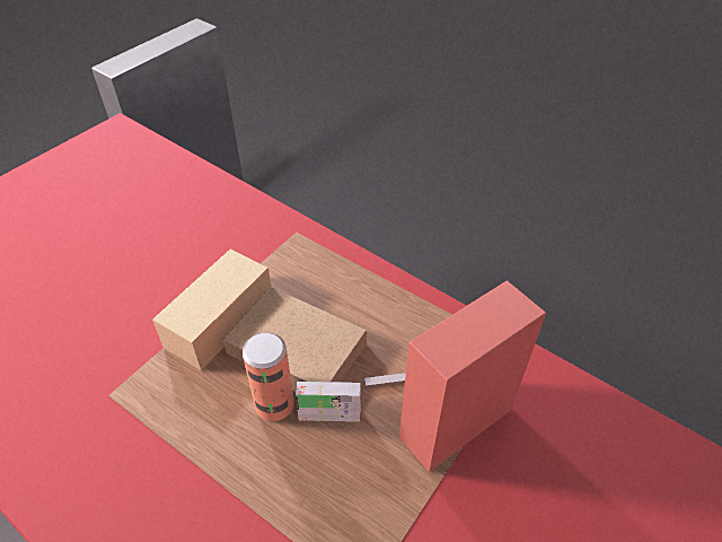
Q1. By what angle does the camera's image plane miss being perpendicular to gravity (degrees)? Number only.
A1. 43

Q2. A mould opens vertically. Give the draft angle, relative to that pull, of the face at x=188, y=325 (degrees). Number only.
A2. 90

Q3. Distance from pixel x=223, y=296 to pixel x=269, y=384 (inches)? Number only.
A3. 7.3

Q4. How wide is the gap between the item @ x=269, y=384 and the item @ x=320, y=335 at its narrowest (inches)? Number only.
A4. 0.4

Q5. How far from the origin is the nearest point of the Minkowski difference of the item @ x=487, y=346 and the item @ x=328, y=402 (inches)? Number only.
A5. 2.2

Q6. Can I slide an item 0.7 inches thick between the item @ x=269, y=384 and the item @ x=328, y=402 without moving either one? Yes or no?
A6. No.

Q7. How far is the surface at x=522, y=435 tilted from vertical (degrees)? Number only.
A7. 90

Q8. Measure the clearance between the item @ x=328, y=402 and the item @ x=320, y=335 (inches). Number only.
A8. 0.2

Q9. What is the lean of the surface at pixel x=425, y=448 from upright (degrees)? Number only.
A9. 0

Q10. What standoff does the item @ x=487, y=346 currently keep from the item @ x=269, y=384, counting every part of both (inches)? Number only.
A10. 5.8

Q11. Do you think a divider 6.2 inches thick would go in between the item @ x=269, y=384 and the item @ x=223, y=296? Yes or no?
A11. No.

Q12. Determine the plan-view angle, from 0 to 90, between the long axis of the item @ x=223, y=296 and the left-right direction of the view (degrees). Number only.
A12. 57

